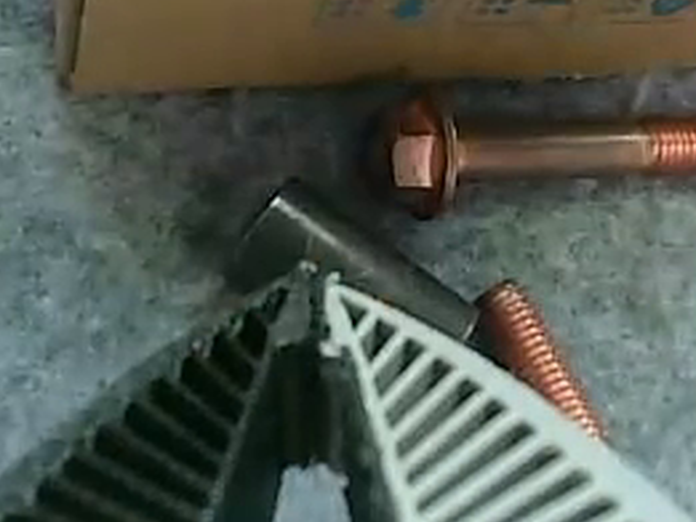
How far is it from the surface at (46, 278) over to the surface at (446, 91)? 7 centimeters
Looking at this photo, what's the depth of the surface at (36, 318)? 17 centimeters
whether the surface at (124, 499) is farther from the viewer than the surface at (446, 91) No
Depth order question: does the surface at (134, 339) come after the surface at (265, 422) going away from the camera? Yes
